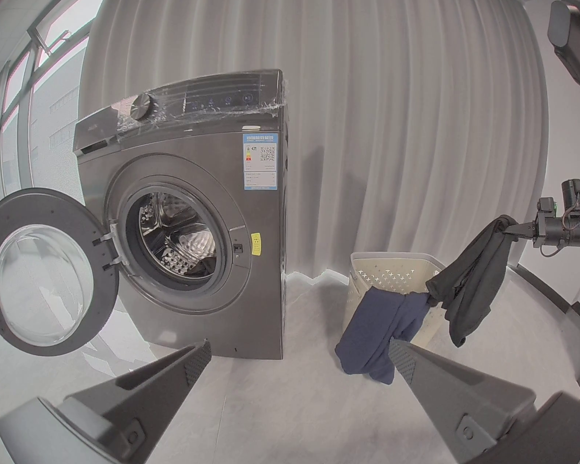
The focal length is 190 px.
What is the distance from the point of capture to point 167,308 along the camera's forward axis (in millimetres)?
513

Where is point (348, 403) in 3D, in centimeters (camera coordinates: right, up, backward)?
(18.2, -54.1, -44.2)

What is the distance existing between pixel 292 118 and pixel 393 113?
505mm

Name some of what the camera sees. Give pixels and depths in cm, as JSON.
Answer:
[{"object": "drum", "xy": [175, 242], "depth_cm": 76.4}]

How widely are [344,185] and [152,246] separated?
92.4 centimetres

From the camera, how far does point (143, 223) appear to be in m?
0.650

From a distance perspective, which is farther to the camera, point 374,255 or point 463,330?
point 374,255

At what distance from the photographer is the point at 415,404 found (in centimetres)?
39.5

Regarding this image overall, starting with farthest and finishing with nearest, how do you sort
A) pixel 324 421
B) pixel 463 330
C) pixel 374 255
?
pixel 374 255
pixel 324 421
pixel 463 330

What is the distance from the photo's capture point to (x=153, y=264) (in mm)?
523

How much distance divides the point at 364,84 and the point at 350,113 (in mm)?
162

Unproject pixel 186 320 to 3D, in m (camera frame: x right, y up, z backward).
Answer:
(-0.339, -0.279, -0.528)

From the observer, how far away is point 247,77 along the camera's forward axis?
299mm

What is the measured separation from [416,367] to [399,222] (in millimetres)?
1055

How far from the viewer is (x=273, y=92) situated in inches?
12.01

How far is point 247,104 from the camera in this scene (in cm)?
31.0

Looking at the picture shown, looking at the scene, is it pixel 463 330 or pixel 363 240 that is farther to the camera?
pixel 363 240

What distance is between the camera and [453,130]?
30.16 inches
